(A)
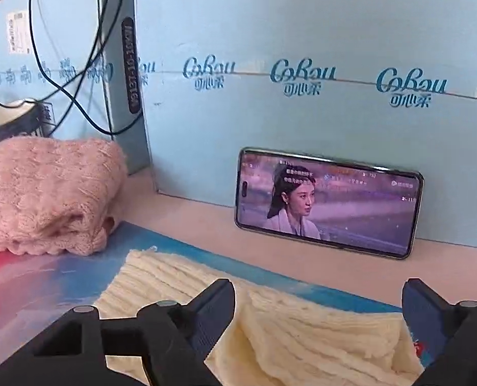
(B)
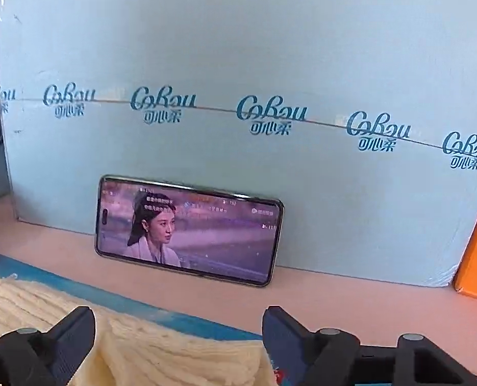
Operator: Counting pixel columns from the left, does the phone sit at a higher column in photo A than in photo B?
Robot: yes
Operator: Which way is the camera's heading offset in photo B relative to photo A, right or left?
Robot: right
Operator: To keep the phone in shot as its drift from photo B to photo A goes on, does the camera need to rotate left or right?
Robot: right
